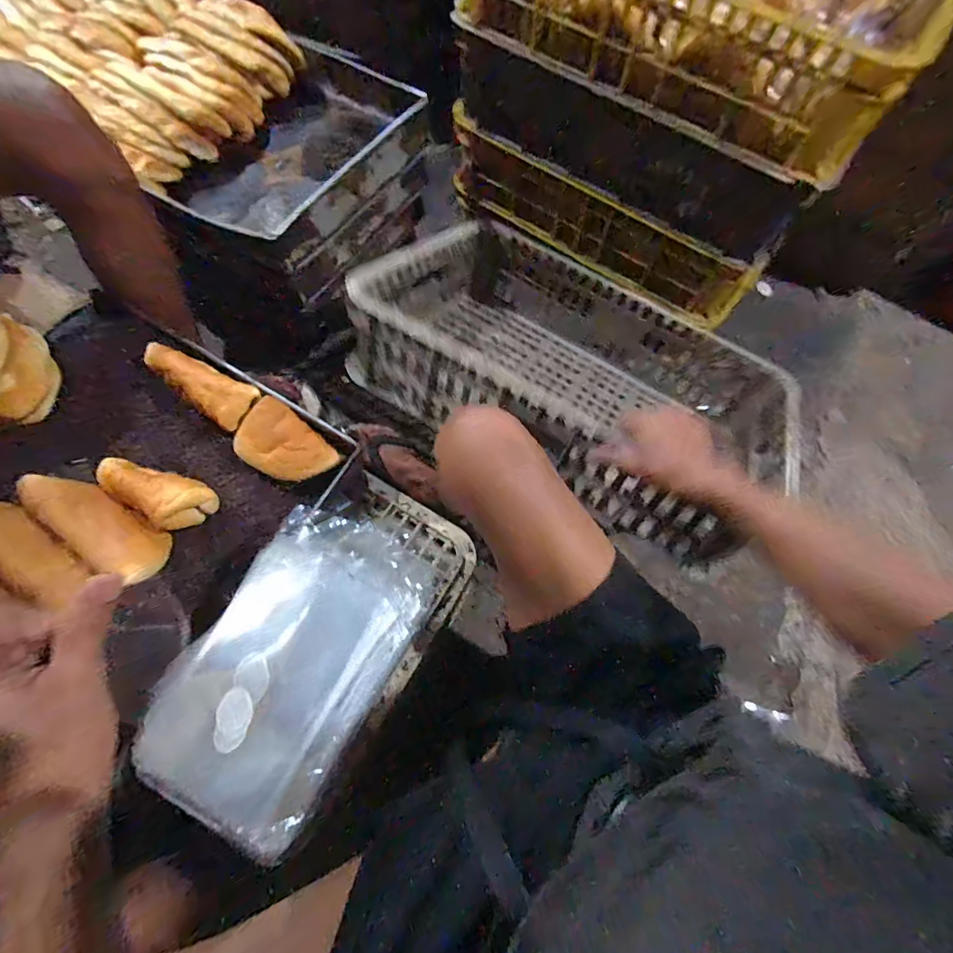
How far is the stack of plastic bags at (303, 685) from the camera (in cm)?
49.4
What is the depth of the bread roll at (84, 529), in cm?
47.7
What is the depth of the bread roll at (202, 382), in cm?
55.3
